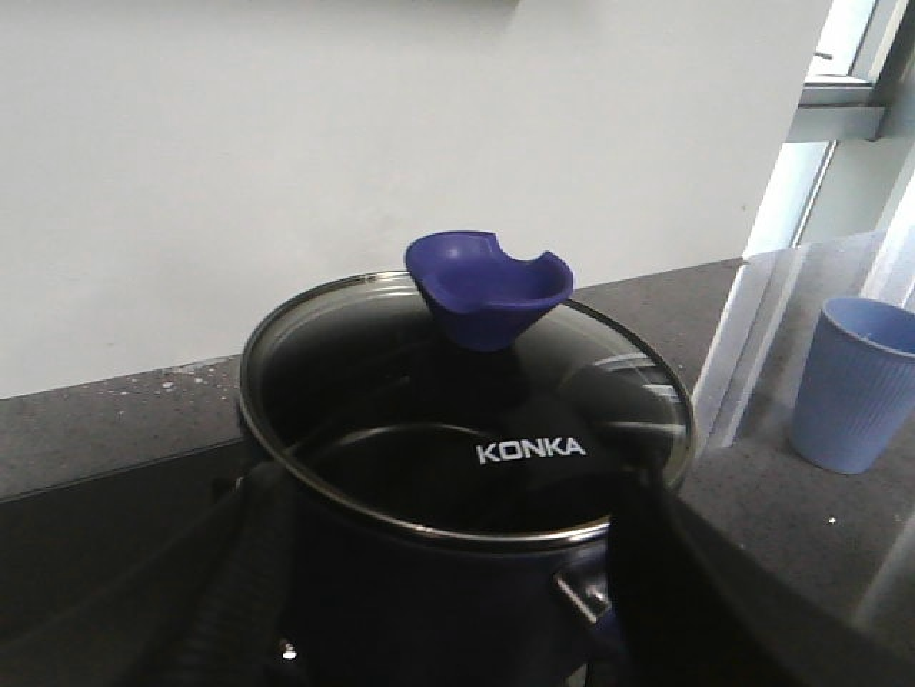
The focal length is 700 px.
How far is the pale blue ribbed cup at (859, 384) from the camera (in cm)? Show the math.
Physical span ≈ 11.9 cm
Endpoints: (839, 470), (880, 302)
Span in pixels = √((880 - 839)² + (470 - 302)²) = 173 px
Depth = focal length × physical span / span in pixels = 700 × 11.9 / 173 = 48.2 cm
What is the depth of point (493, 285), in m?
0.258
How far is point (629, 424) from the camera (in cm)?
25.0
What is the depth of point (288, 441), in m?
0.228
